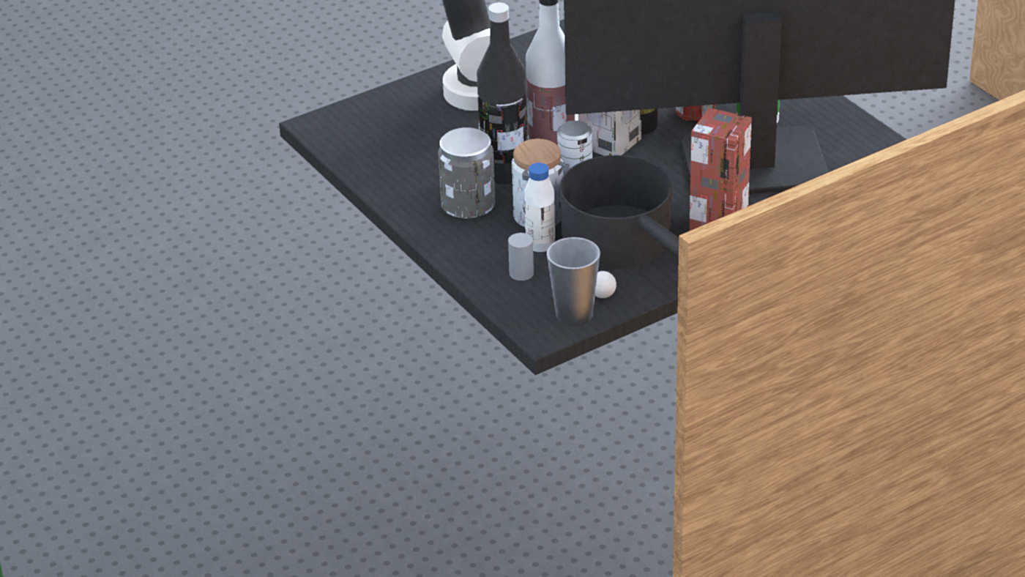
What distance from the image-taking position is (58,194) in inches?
197.07

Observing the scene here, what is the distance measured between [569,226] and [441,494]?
0.817 m

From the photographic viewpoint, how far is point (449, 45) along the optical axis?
391.9cm

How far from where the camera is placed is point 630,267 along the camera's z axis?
3585mm

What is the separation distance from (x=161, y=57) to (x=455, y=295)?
2.065m

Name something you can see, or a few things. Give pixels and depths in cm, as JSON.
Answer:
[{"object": "cylinder", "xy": [520, 256], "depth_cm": 354.1}, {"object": "box", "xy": [719, 166], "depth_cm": 351.9}]

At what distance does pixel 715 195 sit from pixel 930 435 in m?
0.482

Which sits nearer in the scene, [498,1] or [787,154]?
[787,154]

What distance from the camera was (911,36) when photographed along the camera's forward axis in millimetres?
3676

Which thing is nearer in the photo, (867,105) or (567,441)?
(567,441)

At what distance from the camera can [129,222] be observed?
4.915 m

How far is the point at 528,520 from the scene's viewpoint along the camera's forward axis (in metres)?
4.164

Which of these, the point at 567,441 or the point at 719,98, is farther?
the point at 567,441

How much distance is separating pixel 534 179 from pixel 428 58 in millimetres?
1889

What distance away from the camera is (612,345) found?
454.8 cm

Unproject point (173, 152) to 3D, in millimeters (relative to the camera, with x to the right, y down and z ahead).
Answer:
(-730, -293, 5120)

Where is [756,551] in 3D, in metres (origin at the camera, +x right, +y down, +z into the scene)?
(0.340, 0.366, 3.306)

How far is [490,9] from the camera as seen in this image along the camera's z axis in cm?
361.5
